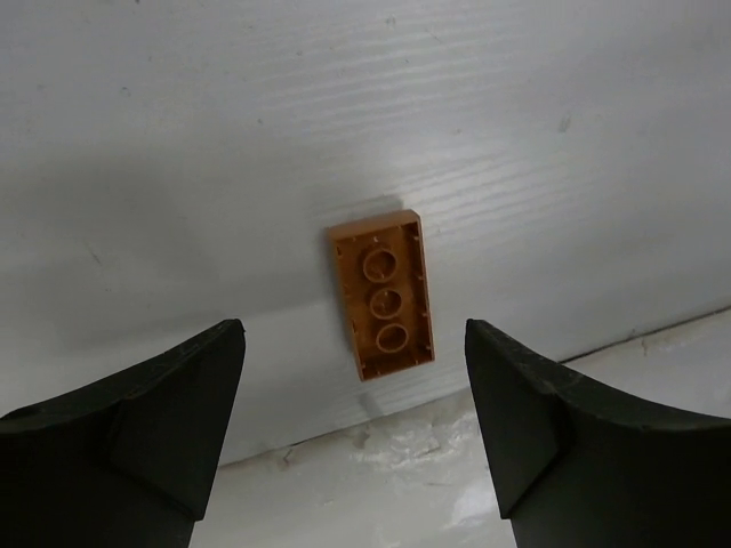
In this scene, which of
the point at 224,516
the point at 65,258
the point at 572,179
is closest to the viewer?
the point at 65,258

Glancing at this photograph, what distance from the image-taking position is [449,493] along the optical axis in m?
0.24

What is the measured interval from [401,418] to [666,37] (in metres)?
0.18

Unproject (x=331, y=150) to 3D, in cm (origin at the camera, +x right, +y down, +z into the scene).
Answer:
(-1.2, -4.3, 14.6)

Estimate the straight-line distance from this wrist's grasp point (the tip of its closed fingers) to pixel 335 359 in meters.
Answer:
0.04

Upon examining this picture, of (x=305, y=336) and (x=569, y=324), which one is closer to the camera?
(x=305, y=336)

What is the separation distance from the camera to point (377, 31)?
134mm

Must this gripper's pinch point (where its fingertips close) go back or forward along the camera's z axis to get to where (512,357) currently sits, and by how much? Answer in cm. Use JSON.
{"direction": "back", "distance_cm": 4.4}

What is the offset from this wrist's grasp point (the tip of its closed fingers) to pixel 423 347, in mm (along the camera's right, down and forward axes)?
(28, 11, 31)

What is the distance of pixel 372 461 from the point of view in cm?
21.2

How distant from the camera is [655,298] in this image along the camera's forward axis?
21.4cm

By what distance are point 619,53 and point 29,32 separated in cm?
18.1

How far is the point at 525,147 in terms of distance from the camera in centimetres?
16.2

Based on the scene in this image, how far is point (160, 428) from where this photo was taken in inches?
3.60

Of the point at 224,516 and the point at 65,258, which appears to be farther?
the point at 224,516

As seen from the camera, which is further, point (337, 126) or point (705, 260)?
point (705, 260)

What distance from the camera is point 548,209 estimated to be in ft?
0.58

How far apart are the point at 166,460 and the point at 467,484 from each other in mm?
185

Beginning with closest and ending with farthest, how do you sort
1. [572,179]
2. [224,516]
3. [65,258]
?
[65,258], [572,179], [224,516]

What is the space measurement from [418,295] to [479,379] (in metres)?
0.05

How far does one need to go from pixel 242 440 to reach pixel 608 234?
179 mm

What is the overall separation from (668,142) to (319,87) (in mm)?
141

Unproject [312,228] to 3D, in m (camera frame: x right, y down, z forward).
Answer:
(-0.020, -0.018, 0.157)

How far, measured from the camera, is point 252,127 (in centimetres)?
13.7

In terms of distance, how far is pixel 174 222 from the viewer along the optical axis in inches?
5.67

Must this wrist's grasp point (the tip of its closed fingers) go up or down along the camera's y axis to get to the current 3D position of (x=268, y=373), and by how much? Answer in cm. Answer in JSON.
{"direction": "down", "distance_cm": 2.1}

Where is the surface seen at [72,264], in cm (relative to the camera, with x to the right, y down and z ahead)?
(-9.5, -0.5, 14.2)
